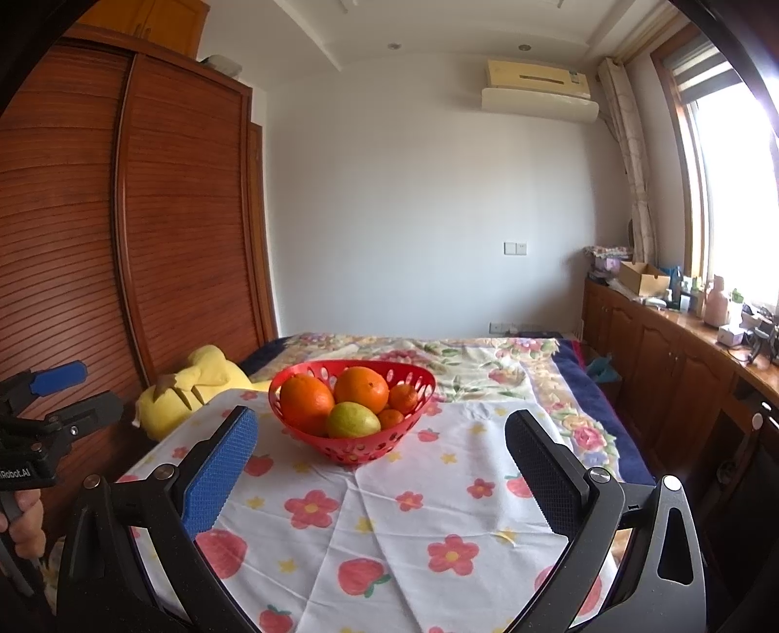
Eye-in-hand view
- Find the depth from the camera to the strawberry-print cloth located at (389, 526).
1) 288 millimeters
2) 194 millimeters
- 1
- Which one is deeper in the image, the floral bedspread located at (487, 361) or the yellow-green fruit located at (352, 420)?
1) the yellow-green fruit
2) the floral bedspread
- 2
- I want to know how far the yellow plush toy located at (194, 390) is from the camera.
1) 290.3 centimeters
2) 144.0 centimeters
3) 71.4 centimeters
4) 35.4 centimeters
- 3
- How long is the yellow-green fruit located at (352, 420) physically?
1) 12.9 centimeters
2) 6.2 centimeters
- 2
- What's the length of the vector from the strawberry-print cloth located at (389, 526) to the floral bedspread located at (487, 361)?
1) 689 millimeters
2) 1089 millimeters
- 2
